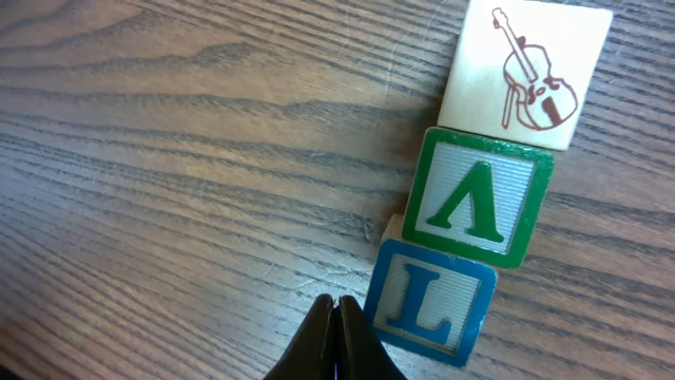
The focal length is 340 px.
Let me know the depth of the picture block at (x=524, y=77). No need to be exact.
Its depth is about 76 millimeters.

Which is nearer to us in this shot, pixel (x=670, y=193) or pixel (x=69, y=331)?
That's pixel (x=670, y=193).

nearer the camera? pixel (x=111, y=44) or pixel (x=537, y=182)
Pixel (x=537, y=182) is closer.

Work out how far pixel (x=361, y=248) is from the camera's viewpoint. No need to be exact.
The camera is 125 millimeters from pixel (x=361, y=248).

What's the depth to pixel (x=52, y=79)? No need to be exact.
Approximately 152 millimeters.

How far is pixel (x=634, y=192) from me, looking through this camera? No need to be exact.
99 millimeters.

